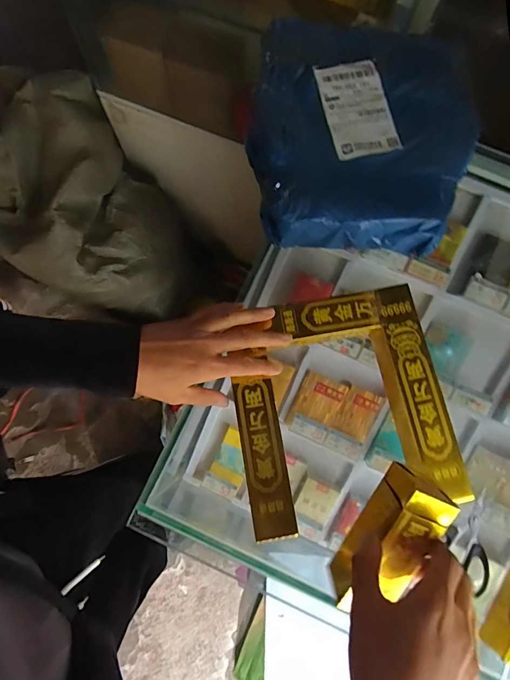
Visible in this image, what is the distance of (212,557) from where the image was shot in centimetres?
118.5

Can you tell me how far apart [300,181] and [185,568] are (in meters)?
1.189

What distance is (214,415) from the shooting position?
0.608 m

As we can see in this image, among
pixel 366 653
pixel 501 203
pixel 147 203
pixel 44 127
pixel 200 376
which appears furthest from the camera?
pixel 147 203

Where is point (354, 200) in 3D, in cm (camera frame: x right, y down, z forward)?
(10.9, -15.3, 41.3)

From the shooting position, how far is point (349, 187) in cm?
41.3

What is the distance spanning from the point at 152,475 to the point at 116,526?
38.5cm

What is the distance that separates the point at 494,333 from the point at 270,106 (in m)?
0.421

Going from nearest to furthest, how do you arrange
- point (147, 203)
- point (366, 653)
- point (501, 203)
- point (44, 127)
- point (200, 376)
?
point (366, 653), point (200, 376), point (501, 203), point (44, 127), point (147, 203)

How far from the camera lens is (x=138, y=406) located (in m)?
1.233

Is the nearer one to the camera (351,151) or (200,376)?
(200,376)

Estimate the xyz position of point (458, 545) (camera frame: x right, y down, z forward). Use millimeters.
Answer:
(213, 215, 394)

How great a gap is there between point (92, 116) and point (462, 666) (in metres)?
1.053

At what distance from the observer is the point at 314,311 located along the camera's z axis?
41.1 cm

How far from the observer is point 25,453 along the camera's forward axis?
122.0 cm

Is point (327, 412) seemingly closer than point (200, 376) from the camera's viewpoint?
No

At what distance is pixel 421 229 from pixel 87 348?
14.12 inches

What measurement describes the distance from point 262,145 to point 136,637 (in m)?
1.339

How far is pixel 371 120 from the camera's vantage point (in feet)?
1.399

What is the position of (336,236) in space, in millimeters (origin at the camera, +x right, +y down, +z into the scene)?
(93, -118, 431)

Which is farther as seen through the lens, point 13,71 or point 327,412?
point 13,71

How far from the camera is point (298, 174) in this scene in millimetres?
417

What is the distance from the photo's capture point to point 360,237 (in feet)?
1.408
